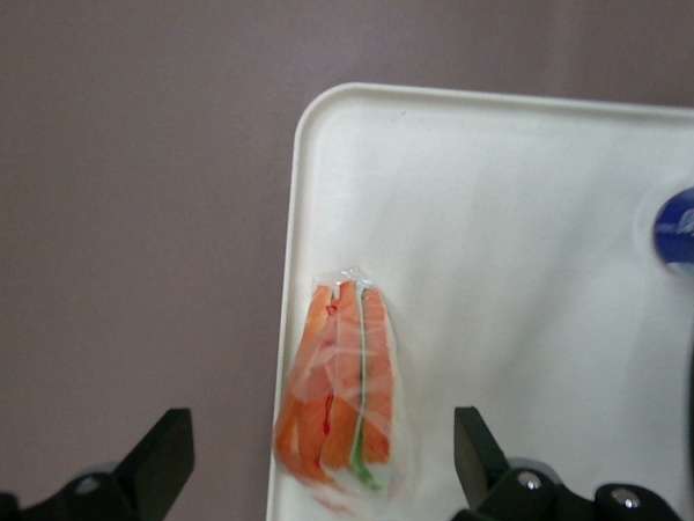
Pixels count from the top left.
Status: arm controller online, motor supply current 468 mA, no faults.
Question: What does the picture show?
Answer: A plastic-wrapped orange food item lies on a white tray on a brownish surface, with black gripper fingers at the bottom of the view.

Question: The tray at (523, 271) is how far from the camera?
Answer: 0.252 meters.

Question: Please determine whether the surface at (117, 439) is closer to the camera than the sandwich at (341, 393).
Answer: Nope.

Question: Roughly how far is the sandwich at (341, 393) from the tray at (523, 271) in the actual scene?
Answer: 0.126 meters.

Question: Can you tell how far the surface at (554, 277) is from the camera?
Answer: 0.251 meters.

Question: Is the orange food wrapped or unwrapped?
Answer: Wrapped in clear plastic

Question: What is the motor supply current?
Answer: 468 mA

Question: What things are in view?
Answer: A white tray, an orange food item in clear plastic, a round blue object at the right edge, a brownish surface and black gripper parts.

